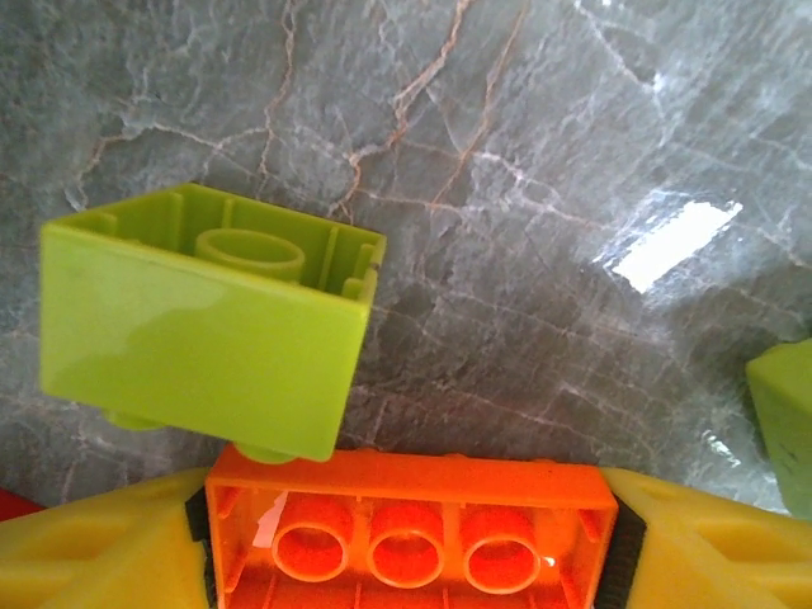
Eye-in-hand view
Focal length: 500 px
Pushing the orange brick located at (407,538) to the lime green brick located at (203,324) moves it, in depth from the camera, closer
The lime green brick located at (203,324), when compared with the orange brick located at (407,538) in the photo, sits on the left.
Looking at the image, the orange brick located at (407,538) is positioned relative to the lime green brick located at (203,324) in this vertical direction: down.
